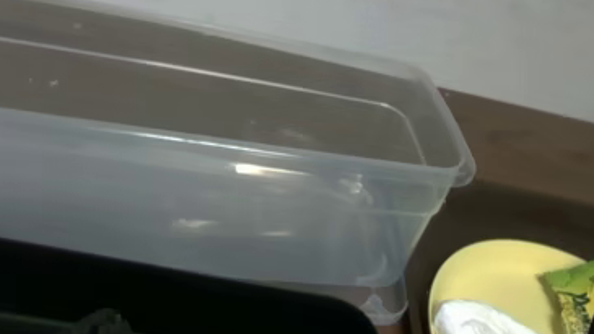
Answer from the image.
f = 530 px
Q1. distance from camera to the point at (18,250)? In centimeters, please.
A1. Approx. 25.0 cm.

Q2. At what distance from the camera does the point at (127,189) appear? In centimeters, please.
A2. Approx. 25.8 cm.

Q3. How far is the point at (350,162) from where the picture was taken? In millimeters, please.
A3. Approx. 250 mm.

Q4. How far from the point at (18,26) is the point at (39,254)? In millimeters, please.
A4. Approx. 158 mm.

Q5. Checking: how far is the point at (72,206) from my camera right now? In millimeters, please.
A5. Approx. 265 mm.

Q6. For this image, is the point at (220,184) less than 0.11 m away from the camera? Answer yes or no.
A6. No.

